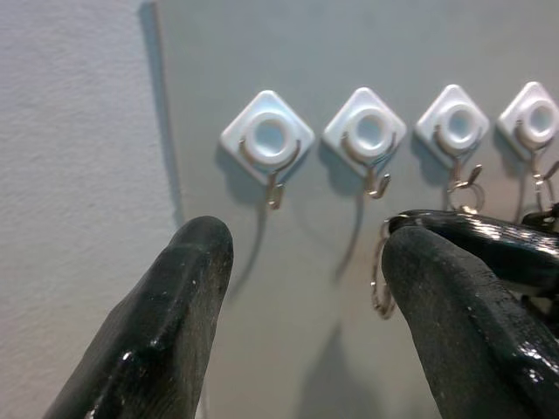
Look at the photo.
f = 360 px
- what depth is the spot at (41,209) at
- roughly 17.4 cm
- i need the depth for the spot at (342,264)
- roughly 20.6 cm
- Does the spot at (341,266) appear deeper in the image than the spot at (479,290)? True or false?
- true
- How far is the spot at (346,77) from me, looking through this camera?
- roughly 19.1 cm
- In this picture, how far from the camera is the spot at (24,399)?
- roughly 18.4 cm
